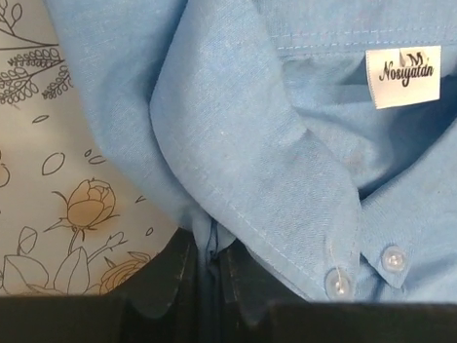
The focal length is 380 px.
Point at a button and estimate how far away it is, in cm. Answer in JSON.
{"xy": [393, 256], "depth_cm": 16.7}
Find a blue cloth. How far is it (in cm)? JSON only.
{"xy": [215, 59], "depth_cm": 11.6}
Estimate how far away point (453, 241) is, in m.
0.190
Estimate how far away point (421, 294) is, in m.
0.185
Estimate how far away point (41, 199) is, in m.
0.131
